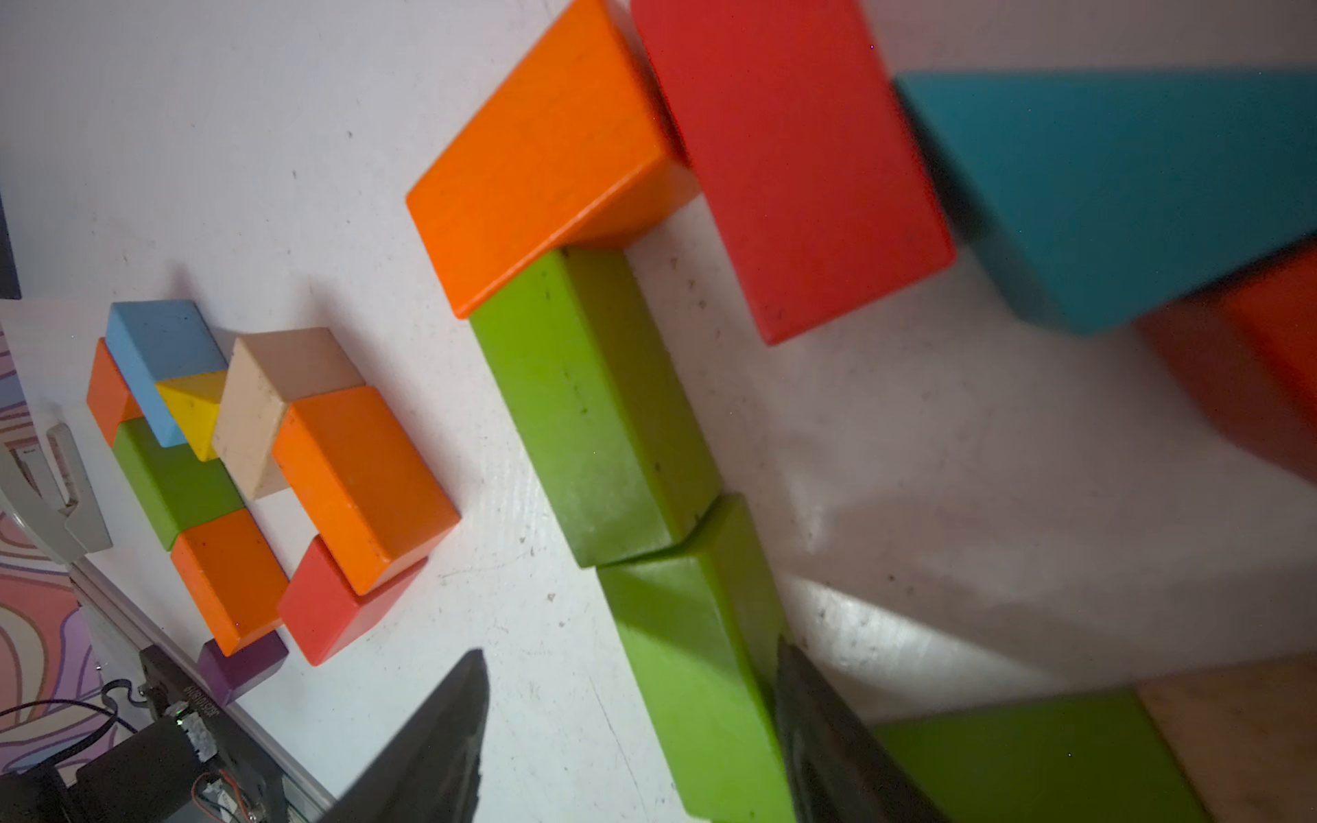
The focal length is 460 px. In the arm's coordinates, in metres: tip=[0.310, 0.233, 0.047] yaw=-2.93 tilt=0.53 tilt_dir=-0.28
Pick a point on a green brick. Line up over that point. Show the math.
Green brick: at (703, 683)
Spot straight below the gripper: (662, 640)
Error right in the image ~ 0.010 m
Error up in the image ~ -0.007 m
Image right, in the arm's axes = (cos(yaw), sin(yaw)) = (cos(-2.93), sin(-2.93)) = (-0.978, -0.210)
Image up, in the arm's axes = (-sin(yaw), cos(yaw)) = (0.210, -0.978)
Move = error right * image right + error up * image up = 0.010 * (-0.978, -0.210) + (-0.007) * (0.210, -0.978) = (-0.011, 0.005) m
Target = tip + move = (0.310, 0.233) + (-0.011, 0.005) = (0.299, 0.238) m
Distance to move = sqrt((-0.011)**2 + 0.005**2) = 0.012 m
Lined up already (within 0.02 m)? 0.012 < 0.02, so yes
